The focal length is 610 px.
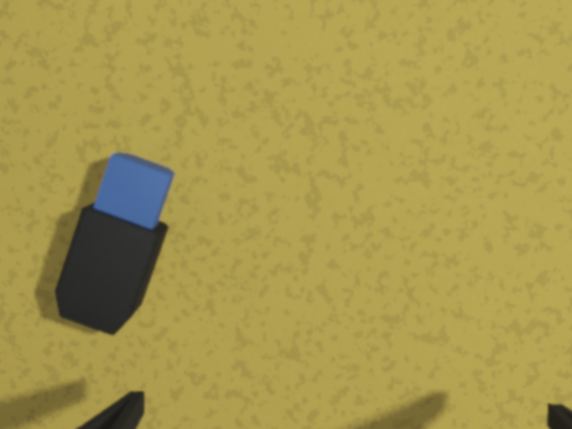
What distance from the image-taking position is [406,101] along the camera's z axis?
0.488 feet

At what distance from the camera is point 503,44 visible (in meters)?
0.145

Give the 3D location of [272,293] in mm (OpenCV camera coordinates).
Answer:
(-3, 20, 159)

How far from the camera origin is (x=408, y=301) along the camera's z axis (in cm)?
15.8

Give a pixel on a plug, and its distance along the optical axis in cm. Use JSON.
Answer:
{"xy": [115, 245], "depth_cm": 14.5}

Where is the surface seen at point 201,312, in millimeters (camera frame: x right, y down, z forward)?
(-22, 25, 161)

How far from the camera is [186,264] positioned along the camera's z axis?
15.8 cm

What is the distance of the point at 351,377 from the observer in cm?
16.2

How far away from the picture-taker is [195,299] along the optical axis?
0.160 metres

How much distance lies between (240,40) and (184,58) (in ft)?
0.048

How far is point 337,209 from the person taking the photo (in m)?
0.154

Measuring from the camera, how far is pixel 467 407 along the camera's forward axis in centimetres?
16.3

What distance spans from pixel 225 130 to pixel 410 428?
0.091m
